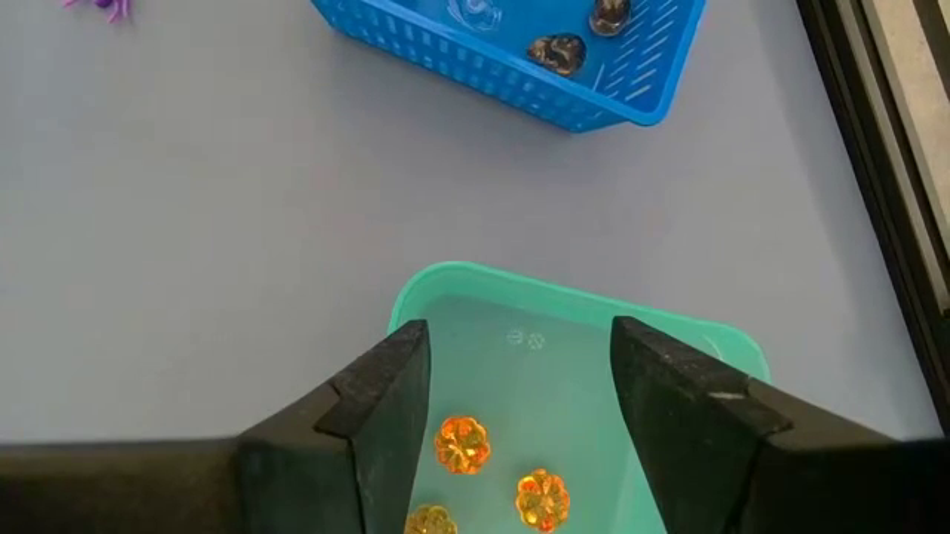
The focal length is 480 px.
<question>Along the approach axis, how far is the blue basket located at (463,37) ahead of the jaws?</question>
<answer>85 millimeters</answer>
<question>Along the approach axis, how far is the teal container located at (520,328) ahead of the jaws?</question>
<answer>95 millimeters</answer>
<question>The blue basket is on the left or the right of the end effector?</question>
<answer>left</answer>
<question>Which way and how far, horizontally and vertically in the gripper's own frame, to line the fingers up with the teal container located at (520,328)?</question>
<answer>10 millimeters right, then 45 millimeters down</answer>
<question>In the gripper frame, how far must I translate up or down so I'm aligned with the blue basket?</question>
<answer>72 millimeters up</answer>
